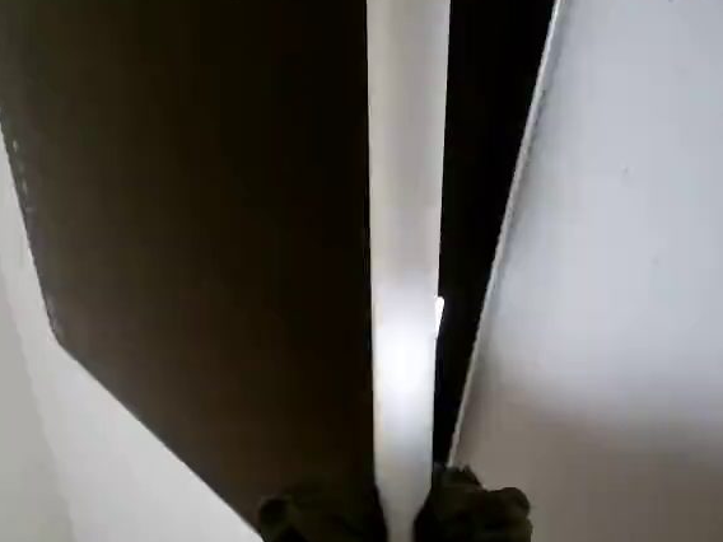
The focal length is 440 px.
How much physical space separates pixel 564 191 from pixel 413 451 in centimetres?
5.4

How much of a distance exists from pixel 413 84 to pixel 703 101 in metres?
0.044

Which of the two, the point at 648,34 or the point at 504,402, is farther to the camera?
the point at 504,402

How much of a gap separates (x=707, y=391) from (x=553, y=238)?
0.117ft

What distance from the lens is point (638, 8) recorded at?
72mm

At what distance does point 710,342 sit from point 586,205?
0.030m

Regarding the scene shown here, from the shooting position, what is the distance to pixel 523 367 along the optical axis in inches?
3.79

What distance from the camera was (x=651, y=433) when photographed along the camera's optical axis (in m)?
0.085

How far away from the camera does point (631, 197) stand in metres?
0.078

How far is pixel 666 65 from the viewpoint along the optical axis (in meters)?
0.071

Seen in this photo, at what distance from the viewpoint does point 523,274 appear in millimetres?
91

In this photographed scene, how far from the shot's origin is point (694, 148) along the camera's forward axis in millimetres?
72

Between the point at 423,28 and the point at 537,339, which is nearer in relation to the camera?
the point at 423,28

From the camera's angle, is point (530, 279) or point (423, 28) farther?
point (530, 279)

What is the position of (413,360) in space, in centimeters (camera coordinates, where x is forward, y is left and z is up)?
(7.5, -0.9, -1.5)

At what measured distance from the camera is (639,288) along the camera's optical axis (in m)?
0.080

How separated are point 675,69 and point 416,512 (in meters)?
0.085

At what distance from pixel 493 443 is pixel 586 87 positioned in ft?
0.248

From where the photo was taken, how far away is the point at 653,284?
0.258ft

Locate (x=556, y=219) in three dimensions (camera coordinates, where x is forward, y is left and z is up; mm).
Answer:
(85, -36, 9)

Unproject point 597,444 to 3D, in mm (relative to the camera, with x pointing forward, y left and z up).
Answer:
(91, -47, -35)
